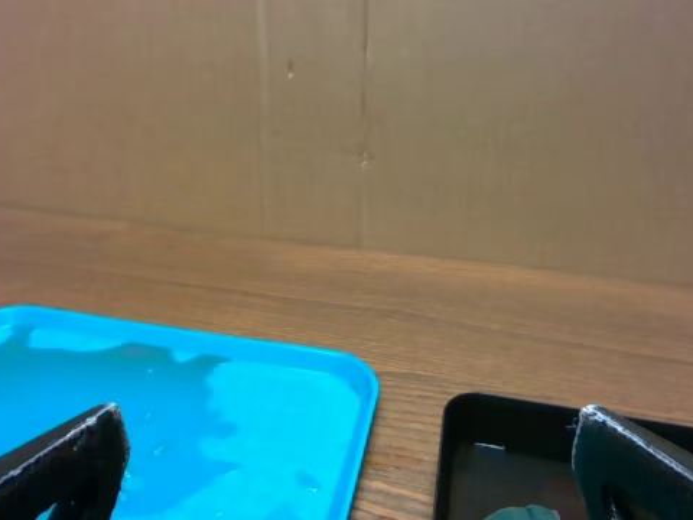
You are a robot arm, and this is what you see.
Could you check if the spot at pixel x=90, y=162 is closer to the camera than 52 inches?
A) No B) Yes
B
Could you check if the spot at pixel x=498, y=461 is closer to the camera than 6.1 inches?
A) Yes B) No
B
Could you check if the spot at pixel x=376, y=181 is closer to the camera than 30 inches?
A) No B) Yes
B
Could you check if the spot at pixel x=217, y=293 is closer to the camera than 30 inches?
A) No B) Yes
B
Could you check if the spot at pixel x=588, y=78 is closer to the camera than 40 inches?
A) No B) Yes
B
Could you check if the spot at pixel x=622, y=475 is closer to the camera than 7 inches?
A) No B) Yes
B
